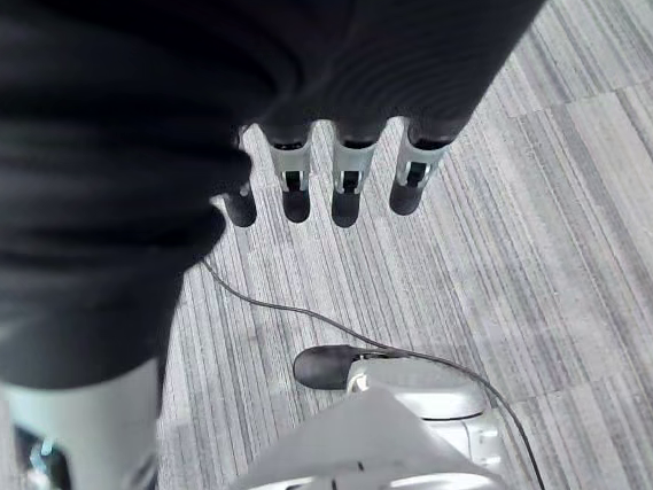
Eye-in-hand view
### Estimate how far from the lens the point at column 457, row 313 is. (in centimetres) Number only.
62.1

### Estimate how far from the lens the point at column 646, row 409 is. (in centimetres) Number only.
58.4

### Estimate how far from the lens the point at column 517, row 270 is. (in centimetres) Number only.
63.9

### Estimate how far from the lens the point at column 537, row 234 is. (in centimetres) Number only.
65.5

